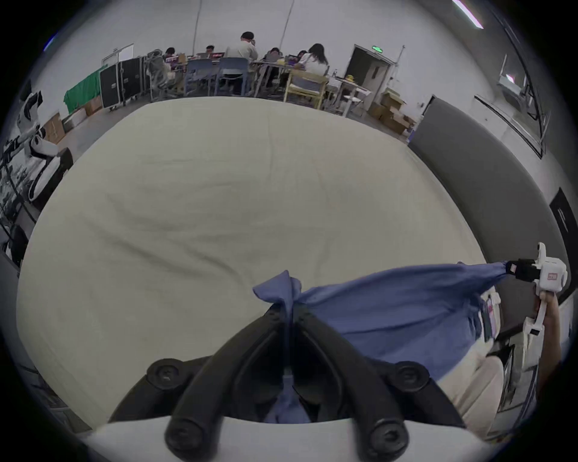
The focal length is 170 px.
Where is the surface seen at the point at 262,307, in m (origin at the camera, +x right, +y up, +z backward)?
(-0.038, -0.110, -0.231)

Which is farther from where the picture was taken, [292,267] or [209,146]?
[209,146]

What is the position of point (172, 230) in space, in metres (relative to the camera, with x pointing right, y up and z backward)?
(-0.211, 0.003, -0.264)

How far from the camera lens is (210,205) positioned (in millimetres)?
313

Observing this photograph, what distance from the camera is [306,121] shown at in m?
0.710

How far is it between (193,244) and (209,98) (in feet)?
3.489

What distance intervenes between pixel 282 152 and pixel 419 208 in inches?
20.18

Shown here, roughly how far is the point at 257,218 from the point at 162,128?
0.606 meters

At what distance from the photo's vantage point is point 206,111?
61.1cm

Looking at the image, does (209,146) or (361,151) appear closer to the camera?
(209,146)

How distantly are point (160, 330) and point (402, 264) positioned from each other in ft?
1.563

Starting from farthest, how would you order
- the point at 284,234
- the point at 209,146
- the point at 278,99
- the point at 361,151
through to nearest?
the point at 278,99 → the point at 361,151 → the point at 209,146 → the point at 284,234

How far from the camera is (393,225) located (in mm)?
402

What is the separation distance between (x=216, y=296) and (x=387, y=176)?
0.658 meters

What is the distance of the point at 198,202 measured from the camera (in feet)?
1.019

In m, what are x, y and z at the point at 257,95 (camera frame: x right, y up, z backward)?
(-0.628, 2.703, -2.658)

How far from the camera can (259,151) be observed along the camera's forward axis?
0.456 m

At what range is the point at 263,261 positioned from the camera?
10.75 inches

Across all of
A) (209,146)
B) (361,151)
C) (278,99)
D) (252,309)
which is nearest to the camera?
(252,309)

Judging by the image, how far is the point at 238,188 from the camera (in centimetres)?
35.3

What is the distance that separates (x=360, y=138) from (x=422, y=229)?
569 mm

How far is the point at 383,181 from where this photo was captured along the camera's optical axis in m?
0.522

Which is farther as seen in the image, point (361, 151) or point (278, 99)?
point (278, 99)
